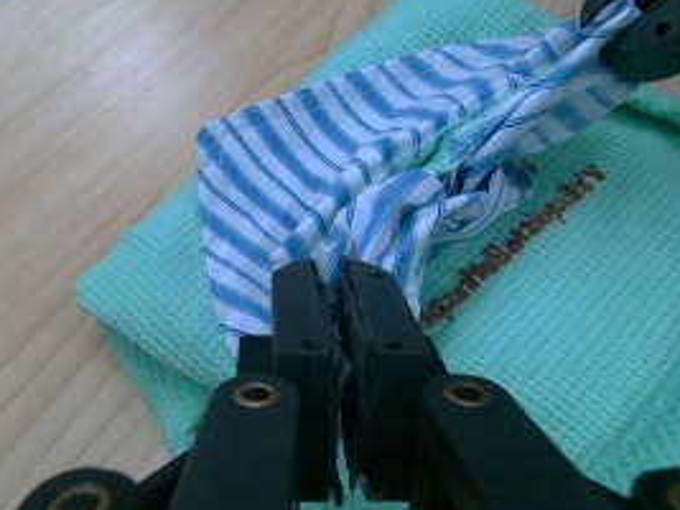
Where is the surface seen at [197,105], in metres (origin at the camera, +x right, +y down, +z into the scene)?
(-0.054, -0.057, 0.206)

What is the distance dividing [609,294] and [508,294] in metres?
0.03

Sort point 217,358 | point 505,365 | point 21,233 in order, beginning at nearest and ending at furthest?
point 217,358
point 505,365
point 21,233

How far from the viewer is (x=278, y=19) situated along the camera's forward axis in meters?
0.23

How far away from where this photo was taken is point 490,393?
2.77 inches

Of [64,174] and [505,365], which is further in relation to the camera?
[64,174]

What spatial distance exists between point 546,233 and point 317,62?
0.350ft

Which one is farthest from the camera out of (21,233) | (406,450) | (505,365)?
(21,233)

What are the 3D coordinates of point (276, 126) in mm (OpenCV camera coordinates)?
(-19, -38, 163)

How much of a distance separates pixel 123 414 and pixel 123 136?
106mm

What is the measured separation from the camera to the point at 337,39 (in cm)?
22.3

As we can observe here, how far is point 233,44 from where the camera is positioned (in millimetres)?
225

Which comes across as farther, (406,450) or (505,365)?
(505,365)

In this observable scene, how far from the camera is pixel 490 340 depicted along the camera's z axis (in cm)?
15.6

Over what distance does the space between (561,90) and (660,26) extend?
2.9 centimetres

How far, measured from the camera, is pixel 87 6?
0.795ft

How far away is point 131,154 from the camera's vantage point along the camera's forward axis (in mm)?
193

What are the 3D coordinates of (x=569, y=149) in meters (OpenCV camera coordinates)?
(0.073, -0.034, 0.190)

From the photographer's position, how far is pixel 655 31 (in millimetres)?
133

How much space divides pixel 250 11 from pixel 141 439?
0.597 ft

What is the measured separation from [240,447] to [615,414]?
11.7 centimetres

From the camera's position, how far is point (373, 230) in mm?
101

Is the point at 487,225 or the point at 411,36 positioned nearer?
the point at 487,225
